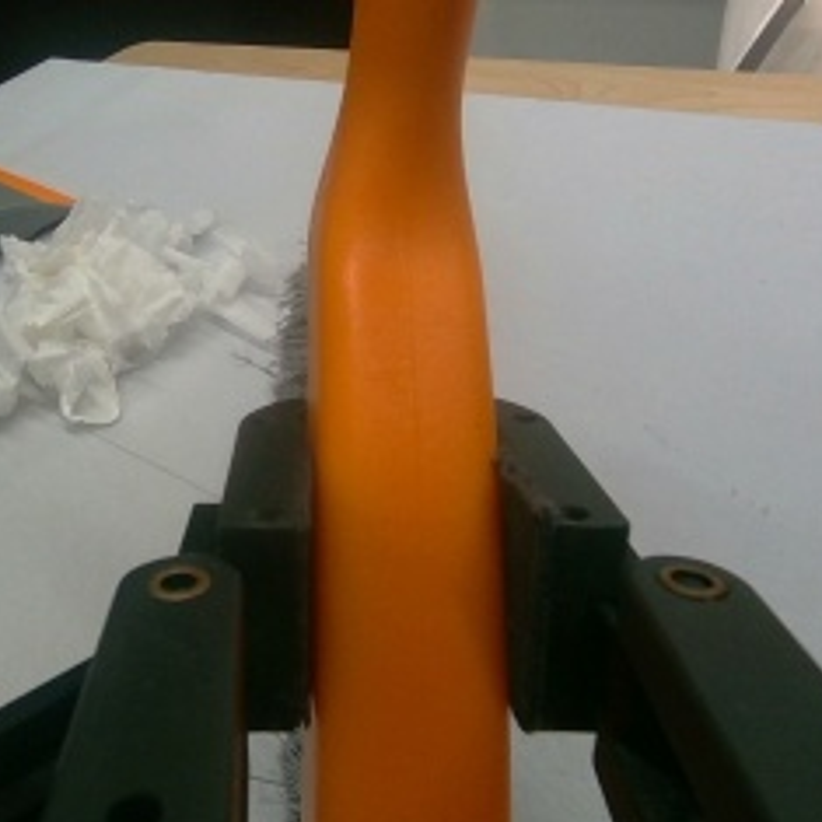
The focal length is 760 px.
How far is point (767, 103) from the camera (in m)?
0.402
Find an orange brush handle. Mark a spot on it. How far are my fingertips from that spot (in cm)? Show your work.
Where the fingertips would meet: pixel (380, 463), depth ≈ 11.2 cm
Orange brush handle: pixel (411, 648), depth ≈ 8.2 cm
Ahead = object depth - fingertip depth = 8.2 - 11.2 = -3.0 cm
Right of the fingertips ≈ 0.1 cm
Down from the fingertips ≈ 1.8 cm
Straight-line distance = √(ahead² + right² + down²) = √((-3.0)² + 0.1² + 1.8²) = 3.5 cm
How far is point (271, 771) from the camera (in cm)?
18.2
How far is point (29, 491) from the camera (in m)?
0.268
